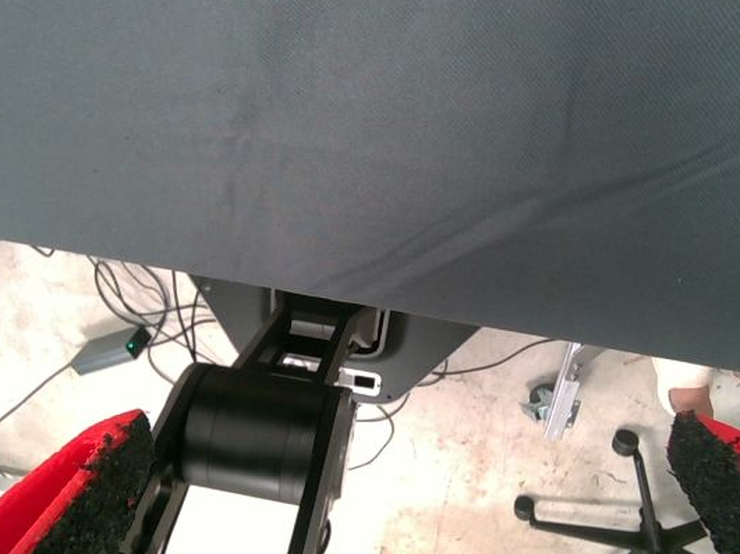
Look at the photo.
Input: Estimate the camera's range to pixel [737, 384].
Output: 127 centimetres
Input: Estimate the camera's range to pixel [606, 14].
Output: 17 centimetres
Input: Estimate the camera's range to pixel [499, 521].
Output: 178 centimetres
Input: Estimate the camera's range to pixel [441, 511].
Output: 180 centimetres
Input: Estimate the camera's range to pixel [588, 299].
Output: 22 centimetres
Input: Estimate the camera's range to pixel [0, 311].
Output: 156 centimetres
Input: I need to know if pixel [587, 238] is closer than 30 centimetres to the camera.
Output: yes
Input: Measure pixel [737, 384] to pixel [441, 511], straight line.
Output: 99 centimetres
